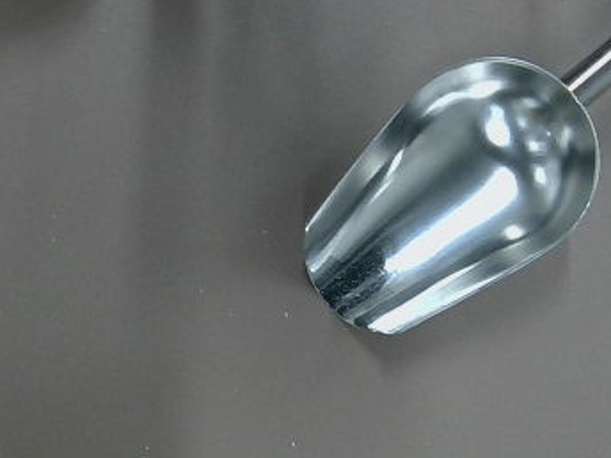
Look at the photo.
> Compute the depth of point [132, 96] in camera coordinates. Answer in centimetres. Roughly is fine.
approx. 43 centimetres
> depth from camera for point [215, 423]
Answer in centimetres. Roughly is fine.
approx. 39 centimetres
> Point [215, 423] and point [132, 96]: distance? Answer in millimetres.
approx. 171 millimetres
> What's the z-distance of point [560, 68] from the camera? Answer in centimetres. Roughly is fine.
approx. 44 centimetres
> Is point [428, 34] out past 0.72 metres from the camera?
no
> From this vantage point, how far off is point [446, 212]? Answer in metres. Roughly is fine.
approx. 0.40 metres
